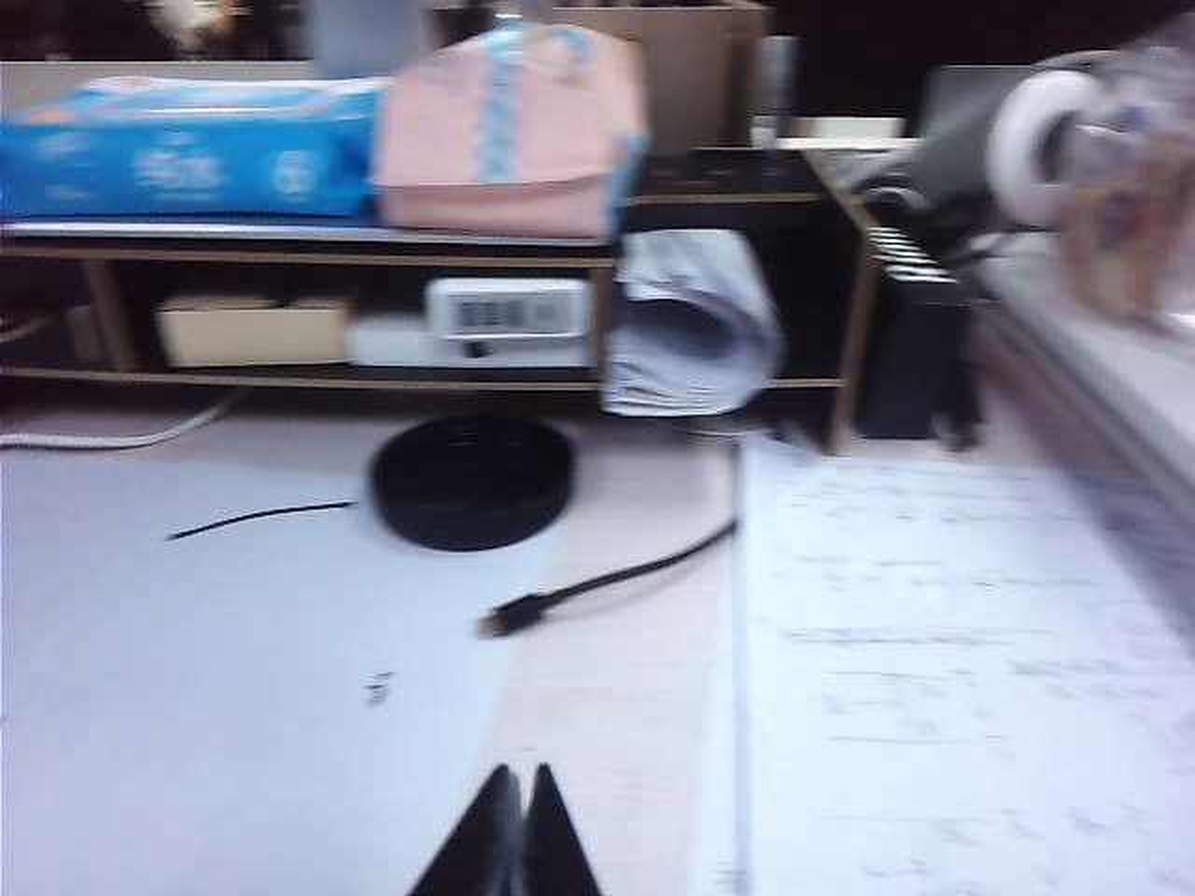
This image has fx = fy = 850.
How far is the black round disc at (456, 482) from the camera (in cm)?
39.9
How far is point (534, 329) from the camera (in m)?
0.425
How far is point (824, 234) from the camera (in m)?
0.477
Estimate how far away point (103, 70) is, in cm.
58.7
